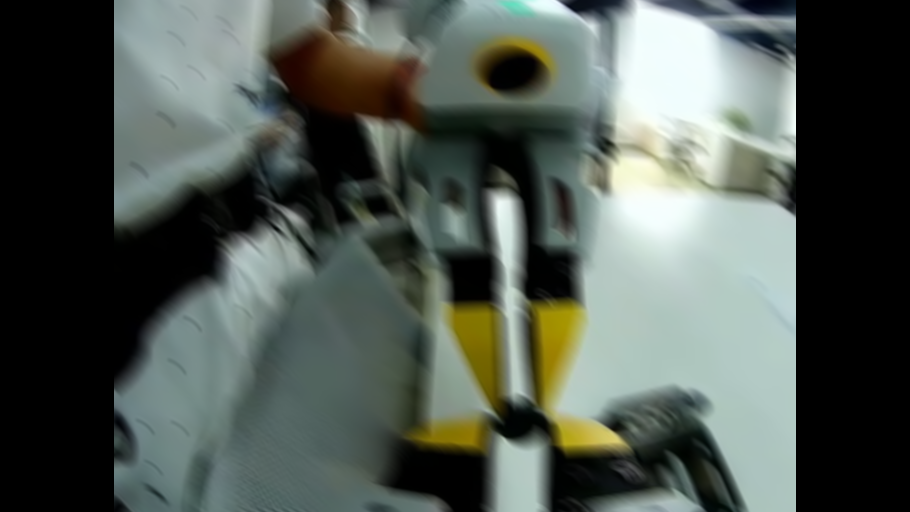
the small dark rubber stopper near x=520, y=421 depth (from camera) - 11.0 centimetres
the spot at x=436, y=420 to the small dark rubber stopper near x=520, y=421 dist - 23.5 centimetres
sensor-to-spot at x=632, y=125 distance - 408.0 centimetres
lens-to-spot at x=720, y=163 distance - 277.5 centimetres
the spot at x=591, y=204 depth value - 13.3 centimetres
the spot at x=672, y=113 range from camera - 376.5 centimetres
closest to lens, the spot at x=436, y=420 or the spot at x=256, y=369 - The spot at x=256, y=369
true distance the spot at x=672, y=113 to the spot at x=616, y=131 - 296.5 centimetres
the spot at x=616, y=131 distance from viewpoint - 206.9 centimetres
